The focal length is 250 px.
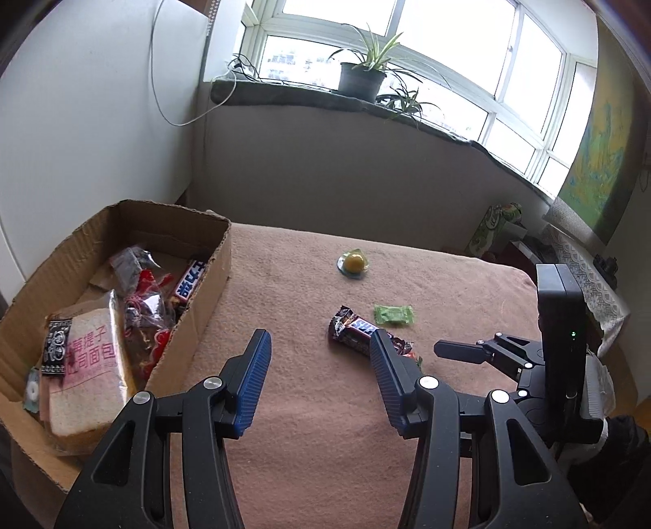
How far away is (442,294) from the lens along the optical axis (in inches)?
12.55

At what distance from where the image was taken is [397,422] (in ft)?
0.230

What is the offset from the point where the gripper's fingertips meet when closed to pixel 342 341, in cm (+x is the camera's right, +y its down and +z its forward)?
(2.0, 3.0, 9.3)

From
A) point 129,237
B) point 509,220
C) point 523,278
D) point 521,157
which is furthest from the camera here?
point 521,157

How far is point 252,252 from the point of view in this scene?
11.56 inches

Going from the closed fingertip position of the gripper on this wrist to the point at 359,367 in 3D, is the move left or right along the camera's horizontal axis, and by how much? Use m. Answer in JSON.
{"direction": "right", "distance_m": 0.035}

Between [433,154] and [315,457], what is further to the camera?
[433,154]

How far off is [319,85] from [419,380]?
150.8 cm

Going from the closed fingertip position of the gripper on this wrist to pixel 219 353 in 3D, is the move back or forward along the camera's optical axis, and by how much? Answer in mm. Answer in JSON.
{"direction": "forward", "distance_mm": 60}

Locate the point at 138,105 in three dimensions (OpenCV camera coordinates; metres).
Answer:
(-0.313, -0.284, 0.273)

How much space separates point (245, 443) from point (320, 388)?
7.6cm

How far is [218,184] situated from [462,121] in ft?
5.255

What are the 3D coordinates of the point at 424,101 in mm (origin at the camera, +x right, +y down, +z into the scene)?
(643, -1055, 1200)

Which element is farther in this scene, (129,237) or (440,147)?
(440,147)

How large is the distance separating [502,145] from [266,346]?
215.6cm

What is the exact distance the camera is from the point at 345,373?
205 millimetres

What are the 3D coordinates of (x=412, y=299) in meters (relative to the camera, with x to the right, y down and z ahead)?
(0.115, 0.036, 0.297)

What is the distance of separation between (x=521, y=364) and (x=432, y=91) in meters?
1.655

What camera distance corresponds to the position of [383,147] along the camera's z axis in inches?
26.48

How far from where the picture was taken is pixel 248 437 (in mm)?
142

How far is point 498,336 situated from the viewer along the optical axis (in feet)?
0.639

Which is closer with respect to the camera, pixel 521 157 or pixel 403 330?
pixel 403 330

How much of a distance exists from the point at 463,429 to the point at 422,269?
1.020ft

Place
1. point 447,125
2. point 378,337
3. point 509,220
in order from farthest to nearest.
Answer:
point 447,125, point 509,220, point 378,337

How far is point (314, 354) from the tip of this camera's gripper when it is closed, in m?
0.091

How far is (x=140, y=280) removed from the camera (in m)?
0.167

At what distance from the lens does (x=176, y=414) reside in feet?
0.204
